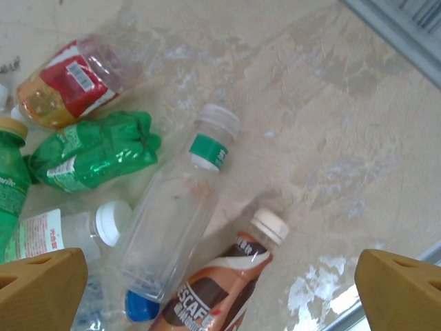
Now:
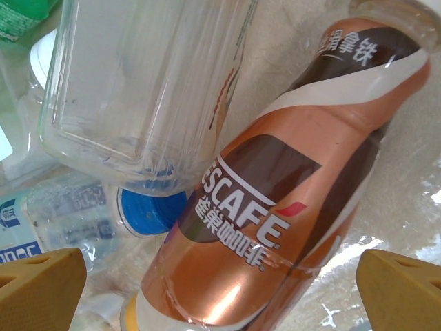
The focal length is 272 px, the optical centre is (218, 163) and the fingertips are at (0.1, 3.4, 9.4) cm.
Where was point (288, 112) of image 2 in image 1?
[218, 268]
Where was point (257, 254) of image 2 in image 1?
out of view
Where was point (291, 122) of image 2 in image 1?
[219, 273]
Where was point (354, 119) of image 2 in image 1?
[243, 275]
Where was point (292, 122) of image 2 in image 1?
[220, 274]
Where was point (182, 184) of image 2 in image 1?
[165, 295]
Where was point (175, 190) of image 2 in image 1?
[161, 299]
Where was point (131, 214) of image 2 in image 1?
[132, 308]
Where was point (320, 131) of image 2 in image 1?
[230, 279]
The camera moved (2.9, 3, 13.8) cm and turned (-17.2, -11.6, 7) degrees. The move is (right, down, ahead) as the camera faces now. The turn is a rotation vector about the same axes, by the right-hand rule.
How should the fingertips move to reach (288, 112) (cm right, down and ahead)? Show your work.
In image 1: (218, 268)
Lens distortion: small
Corrected for the turn = (218, 268) rotated by (17.2, 11.6, -7) degrees = (280, 179)
Parallax in y = 179 − 112 = 67 px
Pixels from centre = 179 − 163 = 16 px
Depth = (focal length × move down − pixels from centre × move ahead) ÷ parallax = (272 × 3 − 16 × 13.8) ÷ 67 = (816 − 220.8) ÷ 67 = 595.2 ÷ 67 = 8.9 cm
Right of the camera = (x − centre x) × depth ÷ focal length = (288 − 218) × 8.9 ÷ 272 = 2.3 cm
Down from the camera = (y − centre y) × depth ÷ focal length = (112 − 163) × 8.9 ÷ 272 = -1.7 cm
From the fingertips = (right, down, depth) − fingertips = (2.3, -1.7, 8.9) − (0.1, 3.4, 9.4) = (2.2, -5.1, -0.5) cm
Would the fingertips close on that exact spot? no
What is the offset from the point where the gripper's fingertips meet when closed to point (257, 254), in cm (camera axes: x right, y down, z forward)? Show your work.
In image 1: out of view, so can't triangulate
Estimated depth ≈ 8.4 cm
Right of the camera = (x − centre x) × depth ÷ focal length = (257 − 218) × 8.4 ÷ 272 = 1.2 cm
Down from the camera = (y − centre y) × depth ÷ focal length = (254 − 163) × 8.4 ÷ 272 = 2.8 cm
From the fingertips = (right, down, depth) − fingertips = (1.2, 2.8, 8.4) − (0.1, 3.4, 9.4) = (1.1, -0.6, -1.0) cm
Would the fingertips close on that exact spot? yes
